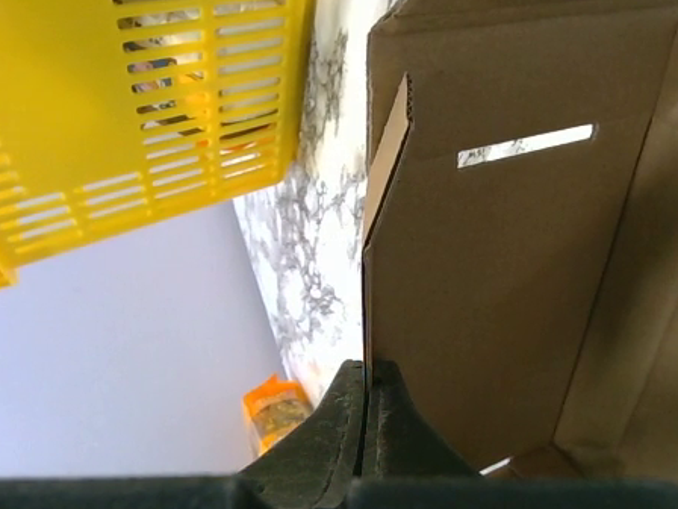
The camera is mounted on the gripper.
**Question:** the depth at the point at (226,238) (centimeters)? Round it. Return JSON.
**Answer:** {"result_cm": 90}

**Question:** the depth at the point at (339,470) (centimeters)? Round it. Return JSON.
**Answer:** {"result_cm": 8}

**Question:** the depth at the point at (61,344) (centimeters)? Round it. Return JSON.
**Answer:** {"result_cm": 80}

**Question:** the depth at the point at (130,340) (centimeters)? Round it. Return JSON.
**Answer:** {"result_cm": 82}

